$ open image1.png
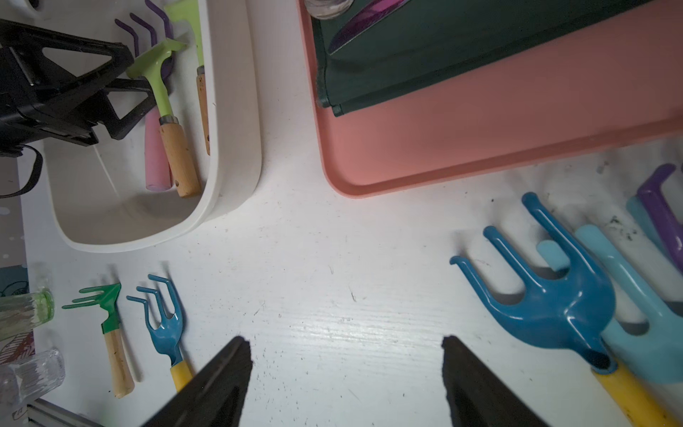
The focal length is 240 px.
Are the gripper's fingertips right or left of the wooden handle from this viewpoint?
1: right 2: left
1

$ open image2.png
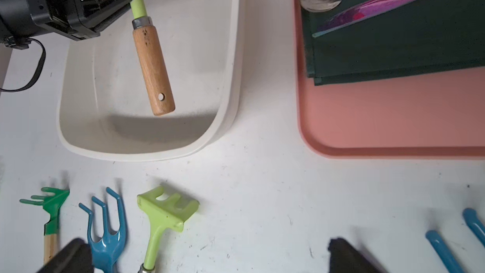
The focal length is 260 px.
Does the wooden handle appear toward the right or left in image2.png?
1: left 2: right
1

